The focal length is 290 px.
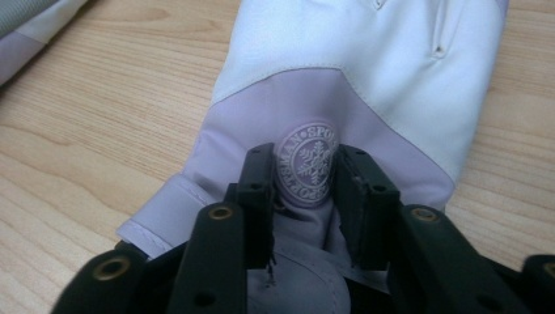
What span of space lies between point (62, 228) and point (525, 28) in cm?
24.4

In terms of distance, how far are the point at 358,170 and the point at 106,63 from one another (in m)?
0.16

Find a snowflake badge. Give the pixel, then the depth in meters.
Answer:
(308, 172), 0.093 meters

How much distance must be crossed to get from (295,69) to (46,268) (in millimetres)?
132

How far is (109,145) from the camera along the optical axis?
14.2cm

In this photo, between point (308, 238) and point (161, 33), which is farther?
point (161, 33)

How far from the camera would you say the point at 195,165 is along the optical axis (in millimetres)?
107

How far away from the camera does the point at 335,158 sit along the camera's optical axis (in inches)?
3.75

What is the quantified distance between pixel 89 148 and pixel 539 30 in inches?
9.21

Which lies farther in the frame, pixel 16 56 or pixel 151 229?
pixel 16 56

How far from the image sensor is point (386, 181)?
0.247 feet

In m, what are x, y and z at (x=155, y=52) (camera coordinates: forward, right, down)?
(0.164, -0.070, -0.060)

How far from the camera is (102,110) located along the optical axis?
151 millimetres

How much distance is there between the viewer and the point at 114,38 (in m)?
0.17

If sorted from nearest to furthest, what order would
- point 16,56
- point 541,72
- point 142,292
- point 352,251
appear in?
1. point 142,292
2. point 352,251
3. point 541,72
4. point 16,56

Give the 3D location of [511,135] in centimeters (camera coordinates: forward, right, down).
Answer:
(12.2, 10.2, -0.9)

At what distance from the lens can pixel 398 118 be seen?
0.298ft

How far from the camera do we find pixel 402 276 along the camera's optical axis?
0.209ft
